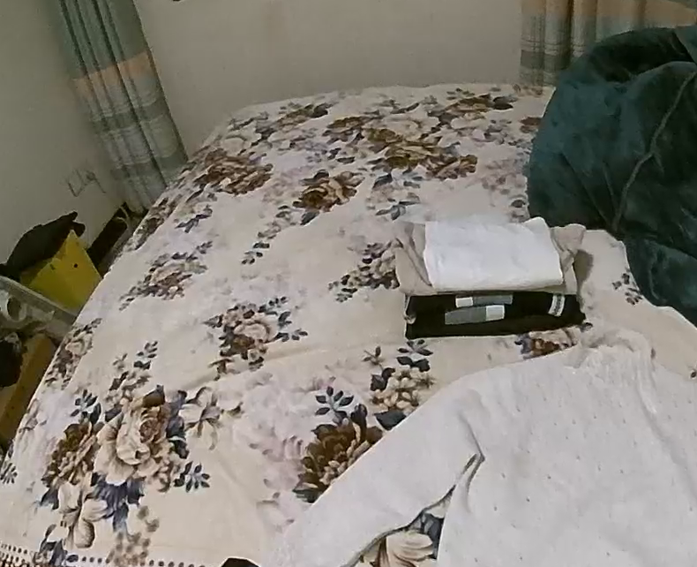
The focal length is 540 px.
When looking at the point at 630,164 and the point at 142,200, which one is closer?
the point at 630,164

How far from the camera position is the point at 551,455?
64.7 centimetres

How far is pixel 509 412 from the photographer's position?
715 millimetres

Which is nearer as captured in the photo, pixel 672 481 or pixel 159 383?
pixel 672 481

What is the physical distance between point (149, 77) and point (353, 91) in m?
0.901

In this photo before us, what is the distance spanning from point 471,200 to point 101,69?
5.376ft

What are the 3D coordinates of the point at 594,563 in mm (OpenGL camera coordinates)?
(277, -321, -517)

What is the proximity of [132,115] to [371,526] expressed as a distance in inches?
77.50

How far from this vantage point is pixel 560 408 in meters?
0.700

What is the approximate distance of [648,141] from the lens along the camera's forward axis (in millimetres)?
894

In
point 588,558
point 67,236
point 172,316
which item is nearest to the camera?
point 588,558

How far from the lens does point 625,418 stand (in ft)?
2.155

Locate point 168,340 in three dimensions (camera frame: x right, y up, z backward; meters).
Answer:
(-0.353, -0.094, -1.010)

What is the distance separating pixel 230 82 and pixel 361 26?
56.6 centimetres

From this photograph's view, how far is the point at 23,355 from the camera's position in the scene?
5.053 ft

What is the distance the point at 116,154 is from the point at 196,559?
196.0cm

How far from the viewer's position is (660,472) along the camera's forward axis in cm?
57.9

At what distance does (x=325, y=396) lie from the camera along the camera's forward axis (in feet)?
2.701

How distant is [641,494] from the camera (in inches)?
22.23

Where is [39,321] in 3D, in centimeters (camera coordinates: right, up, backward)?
(-105.3, -6.1, -161.3)

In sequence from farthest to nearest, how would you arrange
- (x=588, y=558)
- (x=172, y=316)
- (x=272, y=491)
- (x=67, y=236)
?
(x=67, y=236)
(x=172, y=316)
(x=272, y=491)
(x=588, y=558)

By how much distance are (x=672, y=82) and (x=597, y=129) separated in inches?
7.65

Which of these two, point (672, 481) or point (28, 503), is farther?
point (28, 503)
